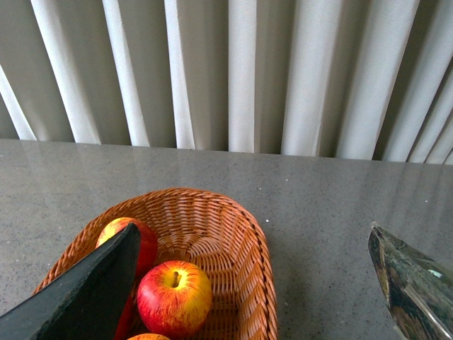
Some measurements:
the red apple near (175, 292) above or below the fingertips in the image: below
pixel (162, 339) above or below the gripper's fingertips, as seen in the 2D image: below
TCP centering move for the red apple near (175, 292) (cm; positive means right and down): -5.6, 15.6
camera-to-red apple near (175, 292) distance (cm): 26.2
